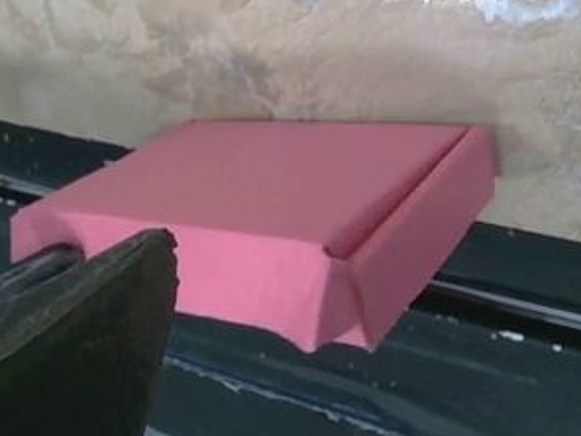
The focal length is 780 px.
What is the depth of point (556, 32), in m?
0.230
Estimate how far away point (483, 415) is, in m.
0.293
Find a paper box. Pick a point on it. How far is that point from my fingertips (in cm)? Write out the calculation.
Where the fingertips would meet: pixel (393, 234), depth ≈ 14.9 cm
Paper box: pixel (313, 228), depth ≈ 19.2 cm
Ahead = object depth - fingertip depth = 19.2 - 14.9 = 4.3 cm
Right of the fingertips ≈ -2.0 cm
Down from the fingertips ≈ 0.4 cm
Total distance = √(ahead² + right² + down²) = √(4.3² + (-2.0)² + 0.4²) = 4.8 cm
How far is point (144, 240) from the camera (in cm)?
13.0
